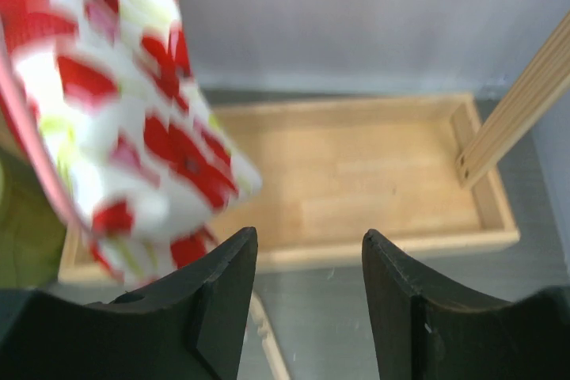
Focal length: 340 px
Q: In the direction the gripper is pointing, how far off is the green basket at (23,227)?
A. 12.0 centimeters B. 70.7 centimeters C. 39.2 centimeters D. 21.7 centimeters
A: A
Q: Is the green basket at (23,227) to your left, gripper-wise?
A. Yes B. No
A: A
